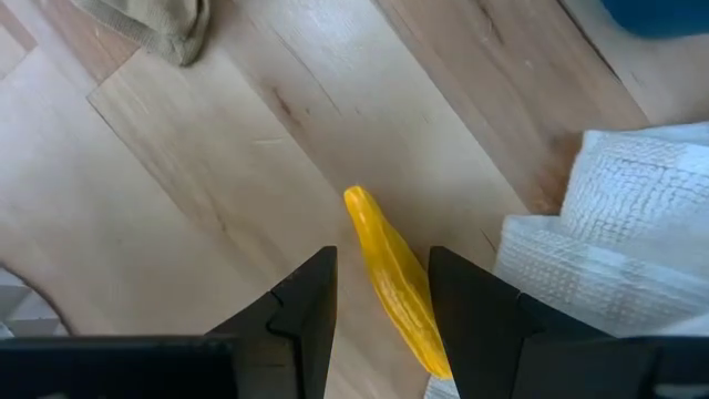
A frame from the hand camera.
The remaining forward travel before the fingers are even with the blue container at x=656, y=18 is 7 mm.
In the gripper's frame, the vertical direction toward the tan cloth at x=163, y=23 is up.
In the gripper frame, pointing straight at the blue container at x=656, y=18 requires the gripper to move up.
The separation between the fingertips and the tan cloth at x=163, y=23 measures 102 mm.
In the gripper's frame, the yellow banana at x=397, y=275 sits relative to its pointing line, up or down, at 2 mm down.
